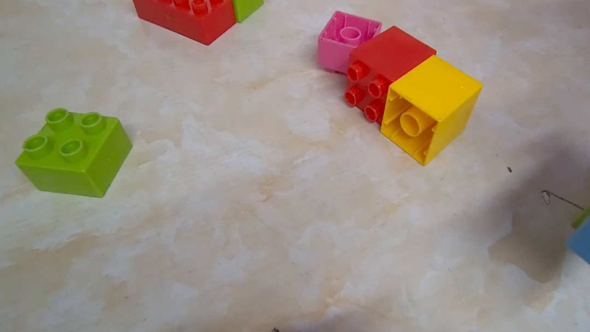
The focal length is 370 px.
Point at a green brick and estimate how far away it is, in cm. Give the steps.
Pixel: (71, 159)
Endpoints: (68, 193), (79, 113)
Size in pixels = √((79 - 68)² + (193 - 113)²) = 81 px
Real size ≈ 3.6 cm
Depth = focal length · real size / size in pixels = 370 · 3.6 / 81 = 16.4 cm
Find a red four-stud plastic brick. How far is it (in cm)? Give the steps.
Pixel: (391, 54)
Endpoints: (351, 105), (408, 34)
Size in pixels = √((408 - 351)² + (105 - 34)²) = 91 px
Real size ≈ 4.9 cm
Depth = focal length · real size / size in pixels = 370 · 4.9 / 91 = 19.9 cm
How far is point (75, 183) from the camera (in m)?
0.16
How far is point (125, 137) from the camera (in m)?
0.18
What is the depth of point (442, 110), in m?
0.17
